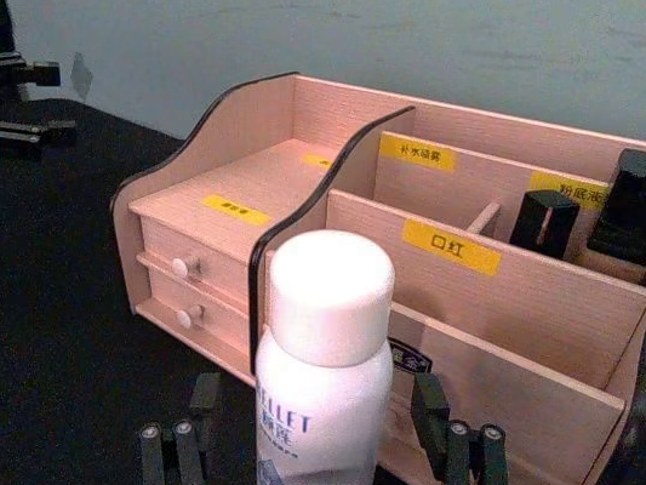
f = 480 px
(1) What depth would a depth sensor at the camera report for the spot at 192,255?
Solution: 28.0cm
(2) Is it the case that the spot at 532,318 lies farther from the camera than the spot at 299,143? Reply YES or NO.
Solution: NO
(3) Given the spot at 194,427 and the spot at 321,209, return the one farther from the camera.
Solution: the spot at 321,209
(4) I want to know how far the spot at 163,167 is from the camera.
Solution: 30.4cm
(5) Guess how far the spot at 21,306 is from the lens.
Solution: 32.7cm
